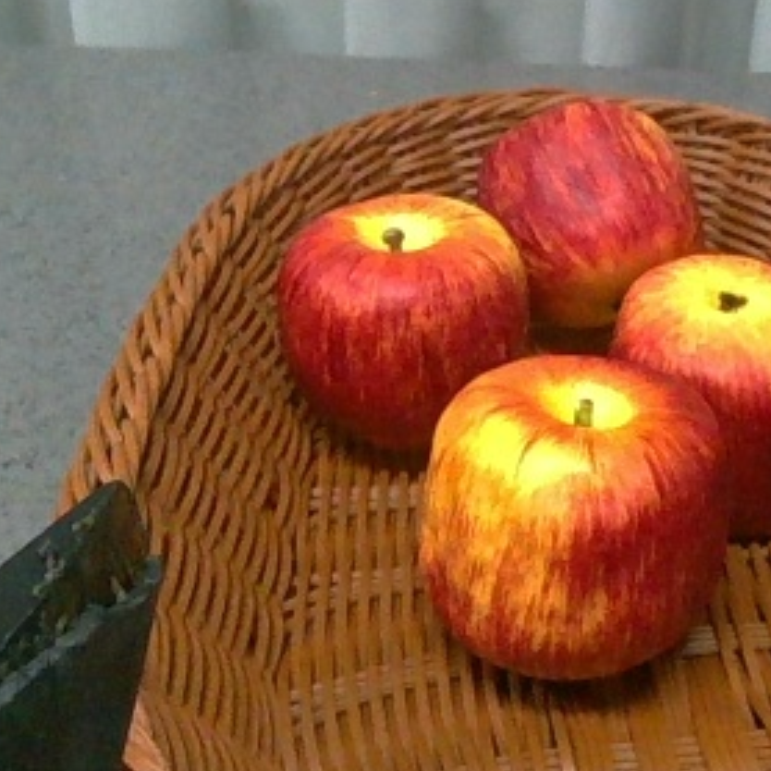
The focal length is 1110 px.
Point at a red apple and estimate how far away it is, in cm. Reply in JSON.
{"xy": [406, 284], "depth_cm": 29.2}
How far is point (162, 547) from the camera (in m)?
0.236
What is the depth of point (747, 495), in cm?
27.9
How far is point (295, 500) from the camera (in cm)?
30.3
